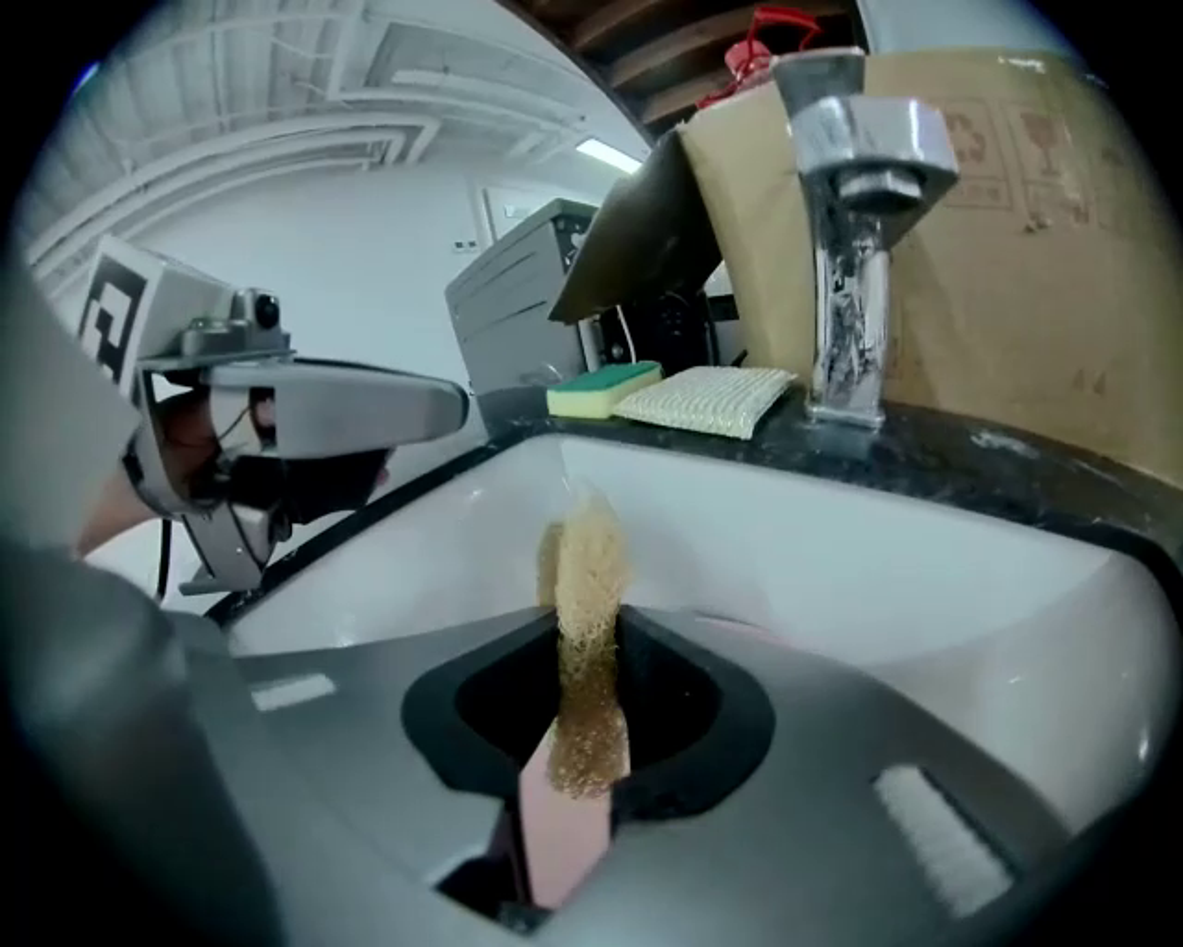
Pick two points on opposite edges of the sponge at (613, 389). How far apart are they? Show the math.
True size ≈ 10.3 cm
Edge pixels: (549, 411), (661, 374)
Size in the image = √((661 - 549)² + (411 - 374)²) = 118 px
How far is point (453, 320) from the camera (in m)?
0.725
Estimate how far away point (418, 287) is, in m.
1.539
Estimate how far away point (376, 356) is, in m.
1.449
